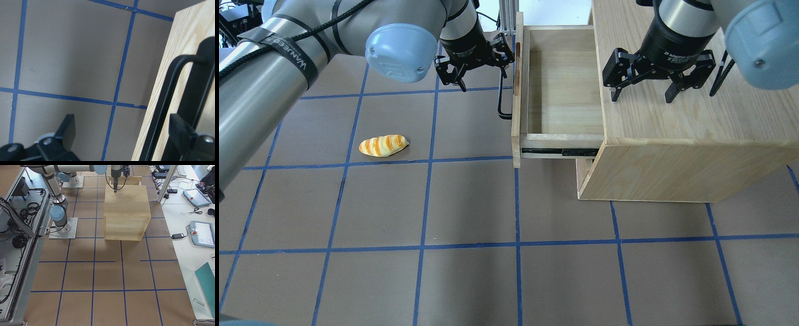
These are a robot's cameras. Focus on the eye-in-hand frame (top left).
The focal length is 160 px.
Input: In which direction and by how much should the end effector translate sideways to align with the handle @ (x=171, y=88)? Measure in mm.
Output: 42 right
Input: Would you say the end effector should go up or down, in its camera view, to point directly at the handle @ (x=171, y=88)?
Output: up
